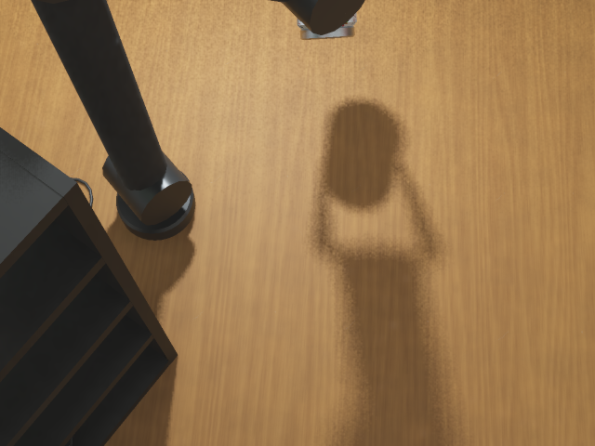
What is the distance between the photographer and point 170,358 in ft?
3.83

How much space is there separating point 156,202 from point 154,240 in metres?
0.11

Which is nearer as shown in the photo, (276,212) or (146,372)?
(146,372)

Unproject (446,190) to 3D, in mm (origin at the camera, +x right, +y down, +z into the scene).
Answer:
(231, -50, 1288)

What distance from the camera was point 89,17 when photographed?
2.660ft

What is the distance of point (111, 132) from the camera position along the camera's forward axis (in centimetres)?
100.2

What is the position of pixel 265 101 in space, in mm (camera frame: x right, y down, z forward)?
(-52, -198, 1357)

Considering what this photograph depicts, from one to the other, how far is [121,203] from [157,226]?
2.68 inches

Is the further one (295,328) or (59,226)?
(295,328)

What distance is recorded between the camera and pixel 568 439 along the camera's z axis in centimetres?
113.6

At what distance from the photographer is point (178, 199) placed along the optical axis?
1199 mm

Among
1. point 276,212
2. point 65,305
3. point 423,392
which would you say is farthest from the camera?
point 276,212

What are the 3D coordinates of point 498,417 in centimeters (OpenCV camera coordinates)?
(27.8, 26.9, 114.9)

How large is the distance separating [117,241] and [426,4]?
26.00 inches

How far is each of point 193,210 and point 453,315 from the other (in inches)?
16.50

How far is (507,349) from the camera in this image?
3.893ft

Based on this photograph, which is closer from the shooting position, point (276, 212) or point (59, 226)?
point (59, 226)

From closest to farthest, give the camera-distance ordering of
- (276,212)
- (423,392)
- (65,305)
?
(65,305) < (423,392) < (276,212)

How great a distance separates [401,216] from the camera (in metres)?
1.27

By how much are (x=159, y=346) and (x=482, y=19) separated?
2.563ft

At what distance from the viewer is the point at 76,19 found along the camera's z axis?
802mm

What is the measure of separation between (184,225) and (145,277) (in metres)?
0.10

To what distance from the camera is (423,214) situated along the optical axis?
4.175ft
